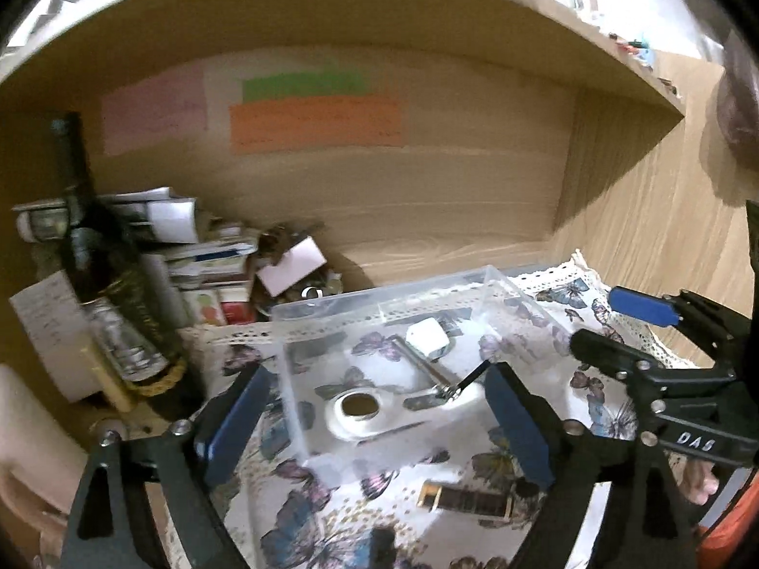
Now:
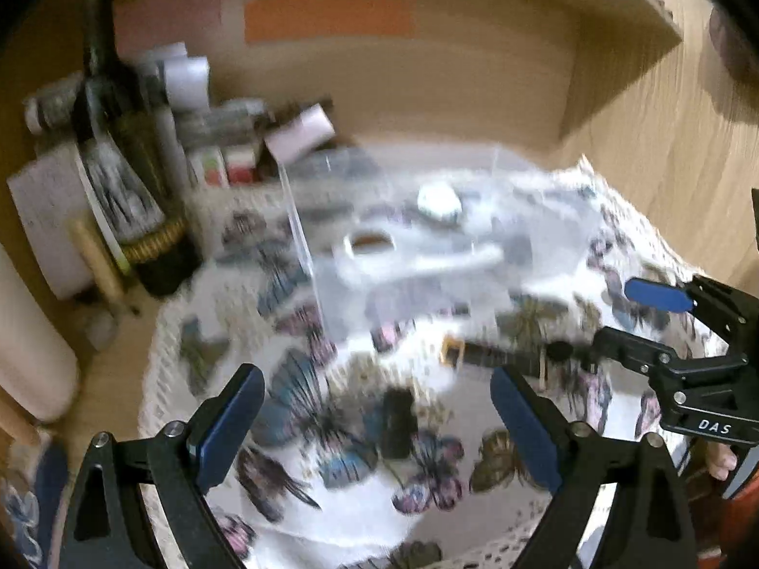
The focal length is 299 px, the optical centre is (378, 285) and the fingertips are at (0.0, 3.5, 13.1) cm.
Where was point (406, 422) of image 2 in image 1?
[389, 553]
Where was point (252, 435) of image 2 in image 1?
[266, 559]
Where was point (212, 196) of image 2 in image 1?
[209, 331]
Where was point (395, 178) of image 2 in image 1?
[387, 304]
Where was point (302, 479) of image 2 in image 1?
out of view
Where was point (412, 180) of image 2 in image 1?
[404, 303]
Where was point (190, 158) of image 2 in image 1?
[185, 296]
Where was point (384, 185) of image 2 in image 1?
[376, 312]
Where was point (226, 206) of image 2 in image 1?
[224, 339]
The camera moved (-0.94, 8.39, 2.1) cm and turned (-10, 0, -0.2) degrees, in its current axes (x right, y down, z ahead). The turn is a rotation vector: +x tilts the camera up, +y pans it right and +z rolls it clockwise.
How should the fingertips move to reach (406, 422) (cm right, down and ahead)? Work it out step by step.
Match in image 1: (389, 553)
Lens distortion: too large to triangulate
Estimated depth ≈ 15.8 cm
Right of the camera ≈ 1.6 cm
Down from the camera ≈ 7.8 cm
Offset = (right, down, depth) - fingertips = (1.6, 7.8, 15.8) - (0.0, 3.5, 13.1) = (1.6, 4.3, 2.7) cm
Is that point where the fingertips would close? no
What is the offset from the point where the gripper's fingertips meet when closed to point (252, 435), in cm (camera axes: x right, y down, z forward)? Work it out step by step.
Match in image 1: (266, 559)
Lens distortion: too large to triangulate
Estimated depth ≈ 14.2 cm
Right of the camera ≈ -7.0 cm
Down from the camera ≈ 8.4 cm
Offset = (right, down, depth) - fingertips = (-7.0, 8.4, 14.2) - (0.0, 3.5, 13.1) = (-7.0, 4.9, 1.1) cm
Is that point where the fingertips would close? no
